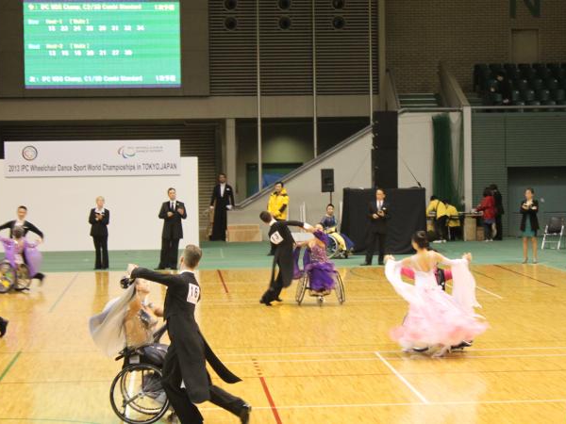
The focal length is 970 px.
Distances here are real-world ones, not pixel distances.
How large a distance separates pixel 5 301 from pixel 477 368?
9373 mm

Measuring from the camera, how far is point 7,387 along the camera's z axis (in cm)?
997

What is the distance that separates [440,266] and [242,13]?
48.0ft

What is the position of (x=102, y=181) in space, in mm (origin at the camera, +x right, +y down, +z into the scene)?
(-4661, -792, 25195)

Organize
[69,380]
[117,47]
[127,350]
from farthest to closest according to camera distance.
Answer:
[117,47], [69,380], [127,350]

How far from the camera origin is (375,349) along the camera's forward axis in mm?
11856

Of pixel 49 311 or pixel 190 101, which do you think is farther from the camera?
pixel 190 101

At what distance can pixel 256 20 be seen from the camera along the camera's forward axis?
32.7 metres

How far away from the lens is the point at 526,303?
51.3ft

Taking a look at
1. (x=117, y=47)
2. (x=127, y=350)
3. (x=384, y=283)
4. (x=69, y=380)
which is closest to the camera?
(x=127, y=350)

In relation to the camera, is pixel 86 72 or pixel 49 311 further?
pixel 86 72

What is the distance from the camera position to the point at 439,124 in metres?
29.7

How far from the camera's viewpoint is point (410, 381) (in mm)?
9988

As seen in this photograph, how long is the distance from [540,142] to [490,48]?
18.4 ft

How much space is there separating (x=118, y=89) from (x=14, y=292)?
1403 cm

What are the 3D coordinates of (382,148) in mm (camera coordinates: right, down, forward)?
(2511, -1607, 24360)

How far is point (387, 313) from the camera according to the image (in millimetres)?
14872

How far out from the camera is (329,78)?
3278 cm

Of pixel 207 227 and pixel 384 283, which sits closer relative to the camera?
pixel 384 283

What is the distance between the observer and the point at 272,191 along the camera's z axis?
98.5ft

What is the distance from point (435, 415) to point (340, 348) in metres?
3.50

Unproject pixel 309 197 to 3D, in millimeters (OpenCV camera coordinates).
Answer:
(841, -457, 30256)

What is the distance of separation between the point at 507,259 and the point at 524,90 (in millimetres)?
9893
